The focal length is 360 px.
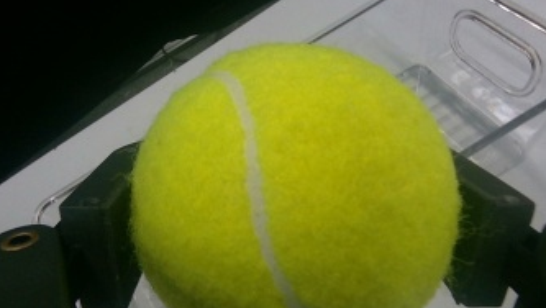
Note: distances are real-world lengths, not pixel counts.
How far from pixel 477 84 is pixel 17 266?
10.42 inches

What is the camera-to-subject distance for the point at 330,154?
0.058 m

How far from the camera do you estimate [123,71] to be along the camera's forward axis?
1186mm

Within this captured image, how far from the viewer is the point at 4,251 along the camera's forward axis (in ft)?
0.206

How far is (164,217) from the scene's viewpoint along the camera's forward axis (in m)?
0.061

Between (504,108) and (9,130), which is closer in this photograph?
(504,108)

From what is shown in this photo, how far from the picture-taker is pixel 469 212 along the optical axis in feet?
0.264

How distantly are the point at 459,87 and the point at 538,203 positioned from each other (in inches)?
3.43

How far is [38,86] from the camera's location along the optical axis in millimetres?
1037

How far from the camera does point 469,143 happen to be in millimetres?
224

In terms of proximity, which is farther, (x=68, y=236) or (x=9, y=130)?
(x=9, y=130)

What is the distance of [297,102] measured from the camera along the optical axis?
6.1 centimetres

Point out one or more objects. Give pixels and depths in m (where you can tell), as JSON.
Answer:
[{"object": "clear plastic tray", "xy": [481, 79]}, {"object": "tennis ball", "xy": [297, 199], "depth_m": 0.056}]

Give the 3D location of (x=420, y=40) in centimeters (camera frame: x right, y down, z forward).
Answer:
(10.0, -7.7, 25.1)

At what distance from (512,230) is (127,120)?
0.295 m

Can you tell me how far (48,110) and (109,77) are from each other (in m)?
0.218

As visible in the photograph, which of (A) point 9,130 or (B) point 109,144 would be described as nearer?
(B) point 109,144

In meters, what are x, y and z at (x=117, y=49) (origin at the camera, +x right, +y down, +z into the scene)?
(-0.498, -0.332, 1.122)
